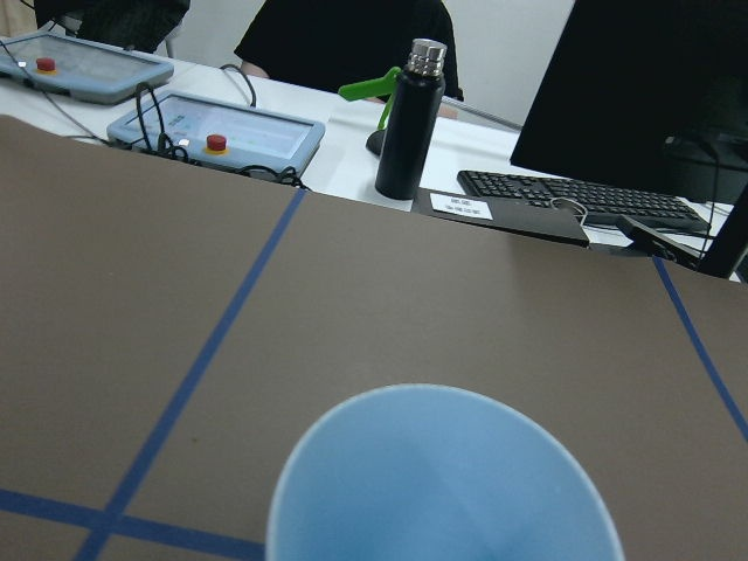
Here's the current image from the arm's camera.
If a spotlight sweeping sideways lit the black bottle seen at x=418, y=90 first and then the black monitor, which way was it moving, right or left?
1) left
2) right
Answer:
2
Starting at the black bottle seen at x=418, y=90 in the picture, which direction, right or left, leads horizontally to the black monitor?
1) left
2) right
Answer:
2
